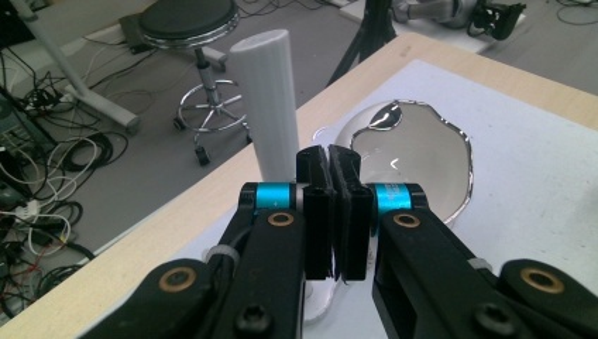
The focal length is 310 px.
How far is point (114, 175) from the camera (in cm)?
122.3
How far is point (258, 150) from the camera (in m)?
0.133
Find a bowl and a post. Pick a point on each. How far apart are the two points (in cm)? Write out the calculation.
Bowl: pixel (415, 160), depth ~ 33.1 cm
Post: pixel (268, 106), depth ~ 11.4 cm
Difference in the image plane ~ 13.8 cm
Depth difference = 33.1 - 11.4 = 21.7 cm
Distance = sqrt(difference in the image plane**2 + depth difference**2) = sqrt(13.8**2 + 21.7**2) = 25.7 cm
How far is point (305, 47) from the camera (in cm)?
171.1
